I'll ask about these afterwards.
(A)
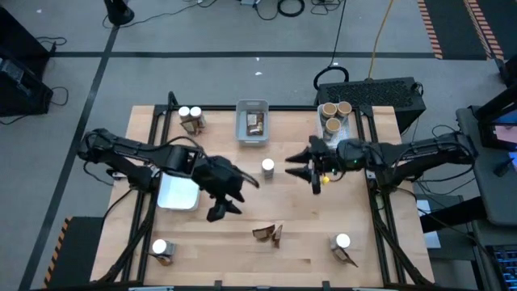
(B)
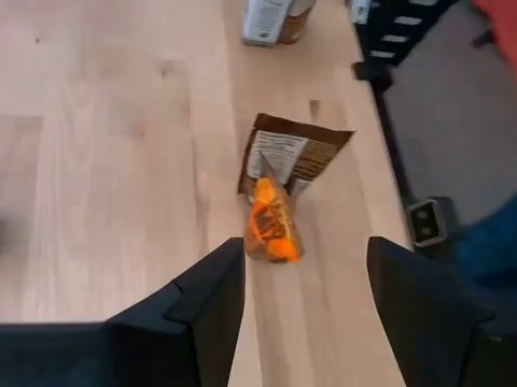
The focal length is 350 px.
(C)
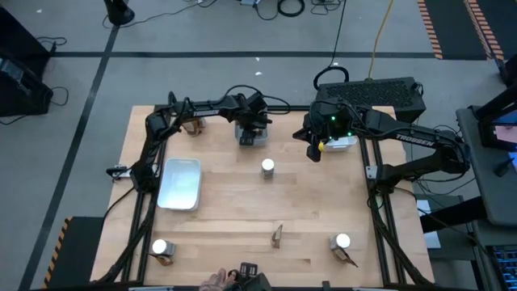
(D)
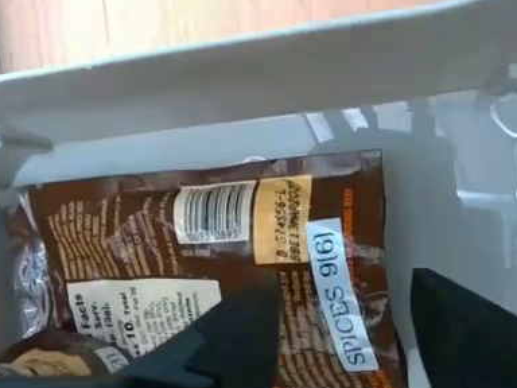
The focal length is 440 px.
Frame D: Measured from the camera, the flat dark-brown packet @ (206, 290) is 12.1 centimetres away.
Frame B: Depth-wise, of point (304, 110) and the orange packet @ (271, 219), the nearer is the orange packet @ (271, 219).
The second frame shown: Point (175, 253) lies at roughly 31.9 centimetres from the camera.
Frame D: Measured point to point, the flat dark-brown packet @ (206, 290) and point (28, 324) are 7.0 centimetres apart.
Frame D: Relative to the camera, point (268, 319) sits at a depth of 8.3 centimetres.
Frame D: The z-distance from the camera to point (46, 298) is 14.6 centimetres.
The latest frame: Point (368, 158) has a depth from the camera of 10.6 centimetres.
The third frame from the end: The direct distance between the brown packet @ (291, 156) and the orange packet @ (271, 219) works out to 5.5 centimetres.
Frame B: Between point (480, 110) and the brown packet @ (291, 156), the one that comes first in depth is the brown packet @ (291, 156).
